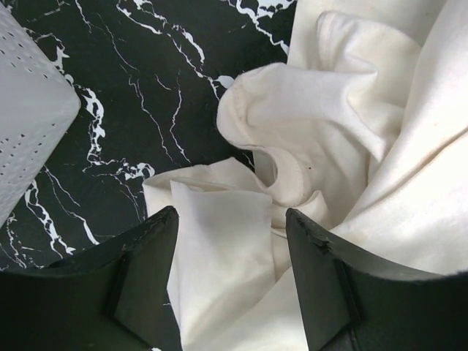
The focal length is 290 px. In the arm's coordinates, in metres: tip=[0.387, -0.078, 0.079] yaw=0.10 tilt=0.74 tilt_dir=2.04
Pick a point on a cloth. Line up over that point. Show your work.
Cloth: at (353, 128)
Spot straight below the gripper: (239, 208)
Gap right in the picture ≈ 0.056 m
Gap up in the picture ≈ 0.046 m
Picture right, in the arm's axes = (cos(yaw), sin(yaw)) = (cos(0.10), sin(0.10)) = (0.995, 0.100)
Picture up, in the arm's axes = (-sin(yaw), cos(yaw)) = (-0.100, 0.995)
Move = gap right × picture right + gap up × picture up = 0.056 × (0.995, 0.100) + 0.046 × (-0.100, 0.995) = (0.051, 0.051) m
Target = tip + move = (0.387, -0.078) + (0.051, 0.051) = (0.438, -0.027) m
Length of the move = √(0.051² + 0.051²) = 0.072 m
Lined up before the move (within 0.02 m)? 0.072 ≥ 0.02, so no
